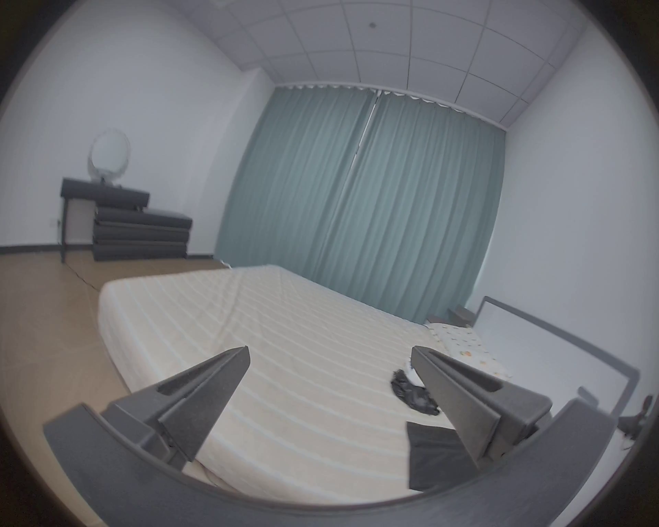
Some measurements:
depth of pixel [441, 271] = 5.4 ft.
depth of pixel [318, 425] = 1.2 ft.
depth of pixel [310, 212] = 6.5 ft.
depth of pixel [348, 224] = 6.2 ft.
